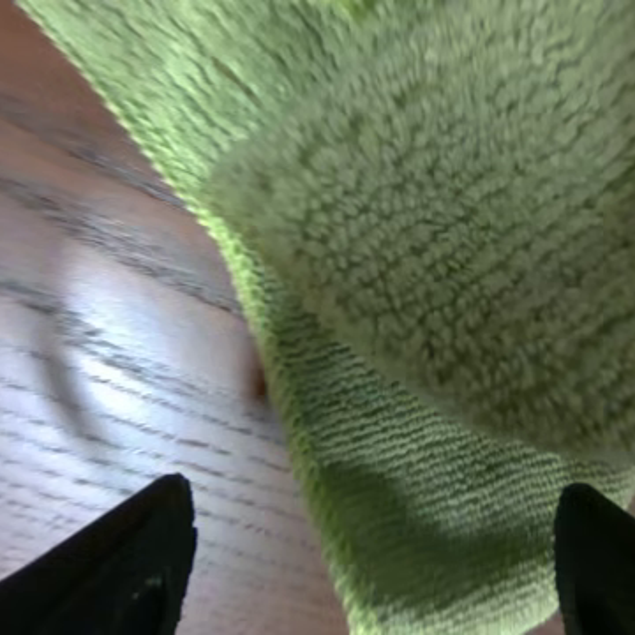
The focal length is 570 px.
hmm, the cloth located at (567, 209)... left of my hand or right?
right

